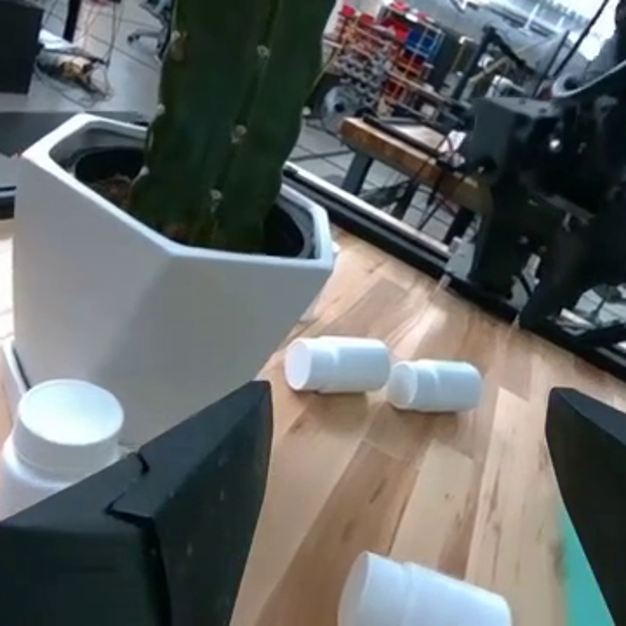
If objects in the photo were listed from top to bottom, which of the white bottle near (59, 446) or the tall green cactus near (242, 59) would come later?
the white bottle
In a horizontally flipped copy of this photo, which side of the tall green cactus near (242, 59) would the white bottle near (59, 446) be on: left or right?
right
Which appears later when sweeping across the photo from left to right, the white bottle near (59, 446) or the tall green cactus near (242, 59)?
the tall green cactus
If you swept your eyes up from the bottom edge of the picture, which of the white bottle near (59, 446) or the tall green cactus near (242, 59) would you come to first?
the white bottle
